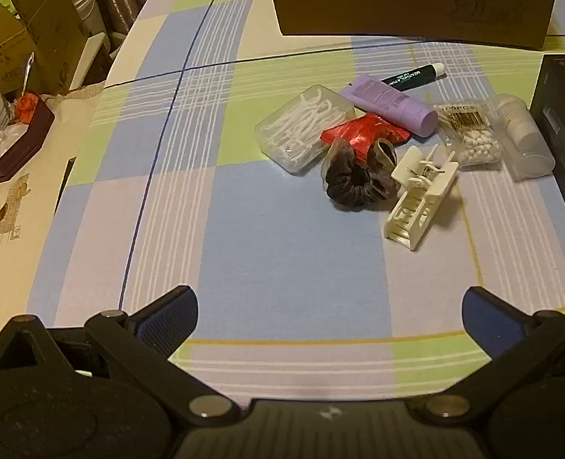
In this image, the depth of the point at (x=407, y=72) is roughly 394 millimetres.
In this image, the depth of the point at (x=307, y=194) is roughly 348 millimetres.
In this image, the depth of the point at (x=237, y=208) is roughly 355 millimetres.
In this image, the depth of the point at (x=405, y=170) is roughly 289 millimetres.
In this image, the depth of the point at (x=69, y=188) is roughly 416 millimetres.
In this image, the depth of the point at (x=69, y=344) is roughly 85 millimetres.
